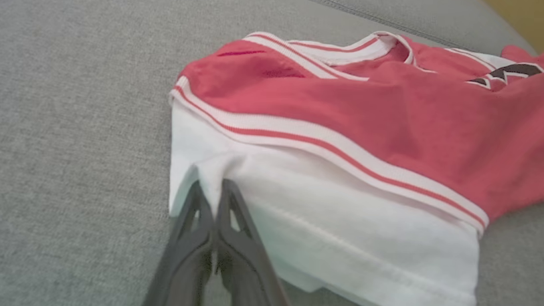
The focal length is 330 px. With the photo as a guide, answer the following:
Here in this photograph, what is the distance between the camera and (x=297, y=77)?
0.178m

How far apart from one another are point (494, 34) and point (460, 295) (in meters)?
0.670

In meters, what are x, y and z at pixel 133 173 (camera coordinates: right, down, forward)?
(-0.056, 0.008, 0.126)

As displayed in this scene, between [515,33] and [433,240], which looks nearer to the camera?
[433,240]

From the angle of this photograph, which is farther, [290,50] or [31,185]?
[290,50]

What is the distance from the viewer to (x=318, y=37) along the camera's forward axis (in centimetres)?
27.1

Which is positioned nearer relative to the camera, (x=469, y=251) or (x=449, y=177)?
(x=469, y=251)

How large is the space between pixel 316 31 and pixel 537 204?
0.618 feet

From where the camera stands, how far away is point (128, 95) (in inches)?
5.98

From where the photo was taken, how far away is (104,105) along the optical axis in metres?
0.142

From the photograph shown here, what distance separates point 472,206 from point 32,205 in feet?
0.598

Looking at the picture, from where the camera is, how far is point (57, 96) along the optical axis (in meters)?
0.136

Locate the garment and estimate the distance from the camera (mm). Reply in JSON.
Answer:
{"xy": [387, 115], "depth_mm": 173}

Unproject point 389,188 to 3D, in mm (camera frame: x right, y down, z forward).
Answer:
(51, 16, 154)

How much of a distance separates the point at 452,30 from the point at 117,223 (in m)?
0.649

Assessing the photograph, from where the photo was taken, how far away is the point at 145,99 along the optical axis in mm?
154

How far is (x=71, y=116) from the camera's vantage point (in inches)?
5.17

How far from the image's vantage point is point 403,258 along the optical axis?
0.131 m
